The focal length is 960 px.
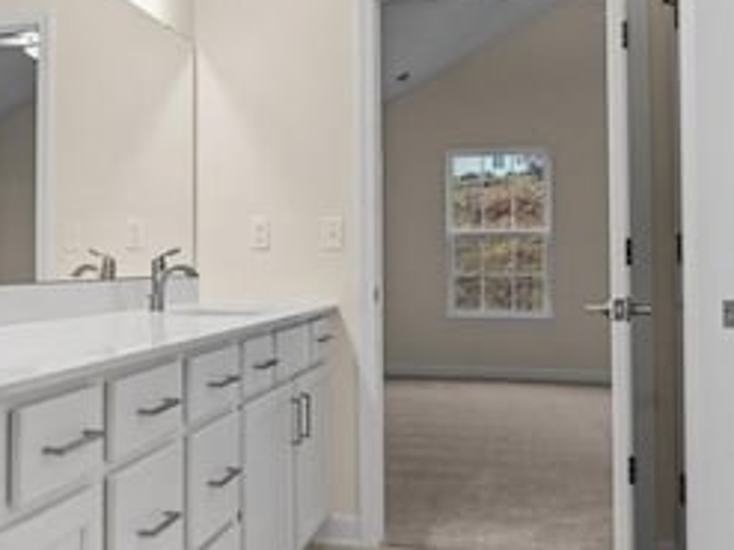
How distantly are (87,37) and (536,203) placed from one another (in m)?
6.00

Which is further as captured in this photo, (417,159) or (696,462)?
(417,159)

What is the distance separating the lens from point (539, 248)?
833 cm

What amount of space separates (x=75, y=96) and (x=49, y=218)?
1.29 feet

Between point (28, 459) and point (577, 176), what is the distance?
733cm

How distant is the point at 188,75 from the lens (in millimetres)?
3522

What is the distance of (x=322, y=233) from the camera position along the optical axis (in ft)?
11.4

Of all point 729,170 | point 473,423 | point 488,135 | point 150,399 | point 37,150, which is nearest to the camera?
point 150,399

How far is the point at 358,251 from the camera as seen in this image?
3457mm

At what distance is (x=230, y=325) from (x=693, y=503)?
1.07m

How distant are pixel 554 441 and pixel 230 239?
262 centimetres

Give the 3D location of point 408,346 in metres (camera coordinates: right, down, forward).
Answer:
(0.32, 0.61, 8.46)

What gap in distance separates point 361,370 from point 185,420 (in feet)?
5.22

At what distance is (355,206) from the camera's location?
3.44m

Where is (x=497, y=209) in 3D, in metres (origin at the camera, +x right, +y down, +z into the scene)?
(1.08, -0.57, 8.41)

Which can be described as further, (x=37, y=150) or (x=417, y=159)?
(x=417, y=159)

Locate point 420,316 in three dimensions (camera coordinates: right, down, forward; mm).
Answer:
(428, 351, 8487)

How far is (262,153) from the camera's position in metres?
3.53

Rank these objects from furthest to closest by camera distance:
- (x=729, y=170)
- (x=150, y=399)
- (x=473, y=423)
(x=473, y=423) → (x=729, y=170) → (x=150, y=399)

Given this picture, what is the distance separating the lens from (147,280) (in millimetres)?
3141

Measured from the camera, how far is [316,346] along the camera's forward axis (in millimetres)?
3167

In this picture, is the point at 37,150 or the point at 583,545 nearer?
the point at 37,150

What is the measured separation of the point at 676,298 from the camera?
10.9 feet
